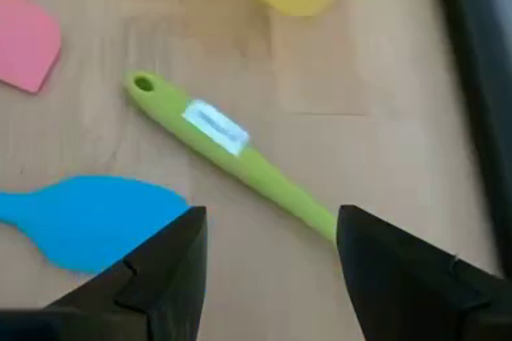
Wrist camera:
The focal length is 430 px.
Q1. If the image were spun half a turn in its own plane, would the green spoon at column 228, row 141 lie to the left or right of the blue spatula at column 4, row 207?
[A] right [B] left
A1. B

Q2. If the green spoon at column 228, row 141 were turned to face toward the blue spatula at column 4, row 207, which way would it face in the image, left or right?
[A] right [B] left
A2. B

